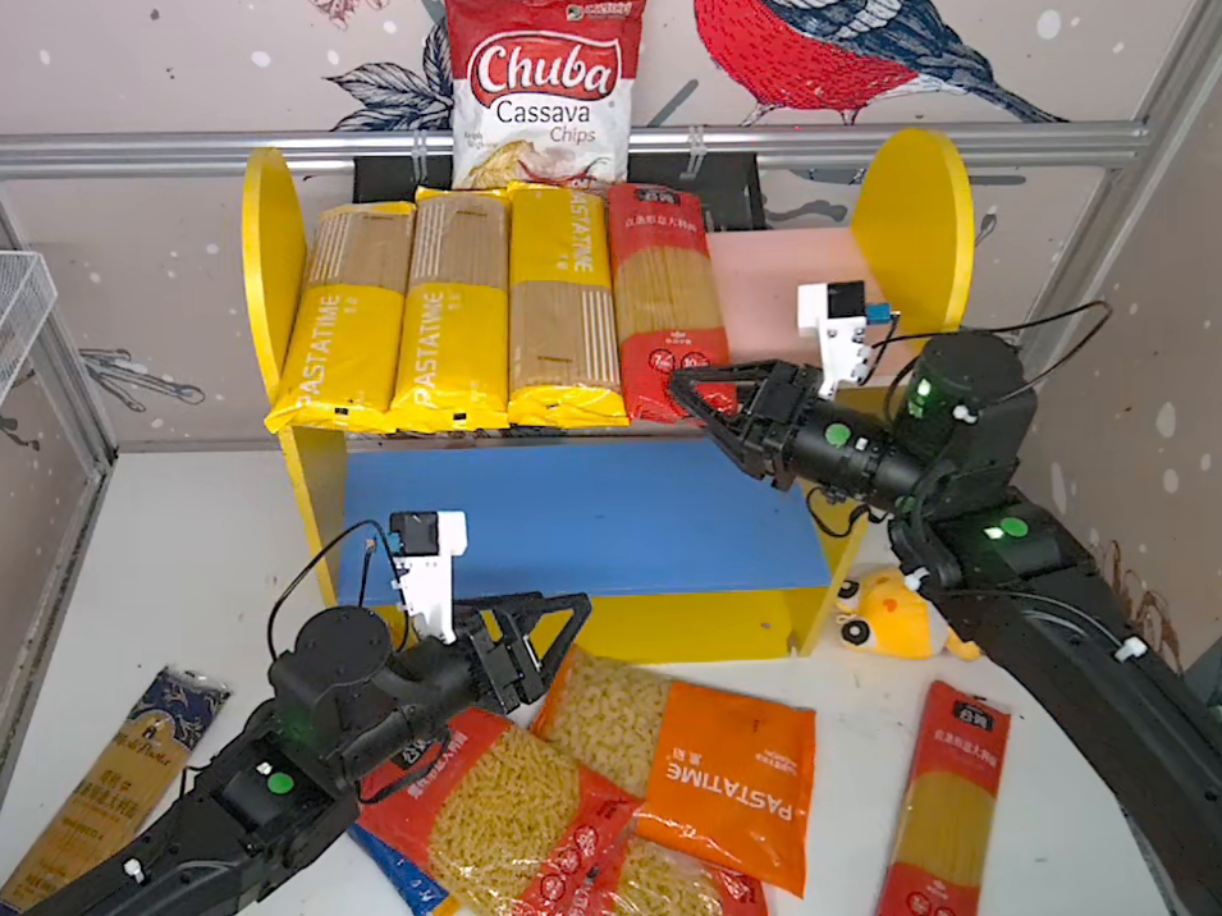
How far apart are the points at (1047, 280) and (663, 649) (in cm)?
62.7
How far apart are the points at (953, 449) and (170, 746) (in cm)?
75.7
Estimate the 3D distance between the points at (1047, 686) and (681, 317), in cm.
36.2
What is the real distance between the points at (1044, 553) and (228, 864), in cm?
50.2
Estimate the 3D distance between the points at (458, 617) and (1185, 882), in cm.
42.1
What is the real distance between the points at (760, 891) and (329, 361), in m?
0.605
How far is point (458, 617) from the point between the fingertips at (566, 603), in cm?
9.5
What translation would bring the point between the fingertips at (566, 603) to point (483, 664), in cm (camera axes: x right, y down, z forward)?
-6.1, 3.3, -8.5
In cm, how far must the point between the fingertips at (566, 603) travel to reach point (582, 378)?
16.7
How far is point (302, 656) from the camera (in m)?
0.543
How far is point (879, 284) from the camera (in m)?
0.797
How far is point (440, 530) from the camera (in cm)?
63.9
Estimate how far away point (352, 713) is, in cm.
55.3
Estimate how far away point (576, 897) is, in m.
0.805
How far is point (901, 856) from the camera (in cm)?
86.3
